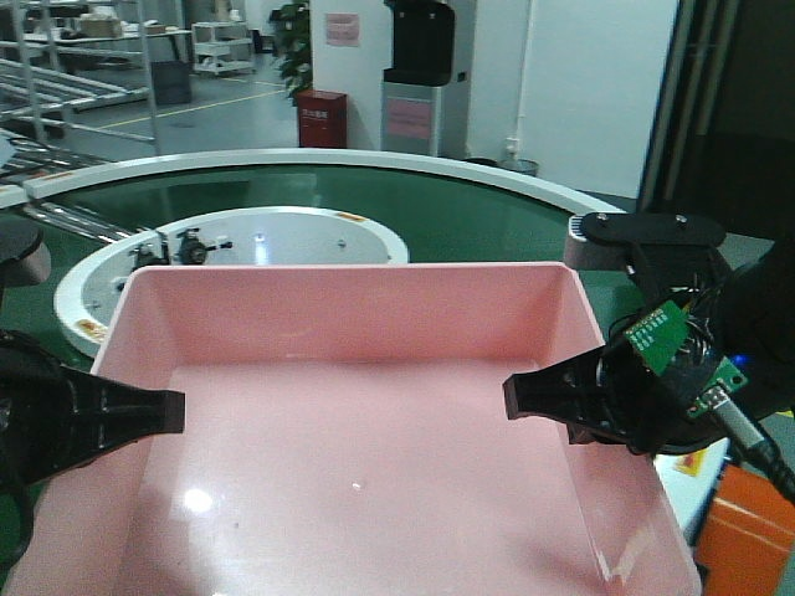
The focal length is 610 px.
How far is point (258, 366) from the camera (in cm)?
49.7
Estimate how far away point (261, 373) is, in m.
0.494
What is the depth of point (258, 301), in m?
0.457
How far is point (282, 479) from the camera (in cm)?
42.8
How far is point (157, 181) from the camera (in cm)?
176.7
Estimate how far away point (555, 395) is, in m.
0.315
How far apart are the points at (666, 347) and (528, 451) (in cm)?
21.5
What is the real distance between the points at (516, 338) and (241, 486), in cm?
23.8
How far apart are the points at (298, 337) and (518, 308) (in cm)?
17.4
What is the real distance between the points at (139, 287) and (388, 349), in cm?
19.3
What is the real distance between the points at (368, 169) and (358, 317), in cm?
146.8
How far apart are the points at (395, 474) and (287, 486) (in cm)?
7.6
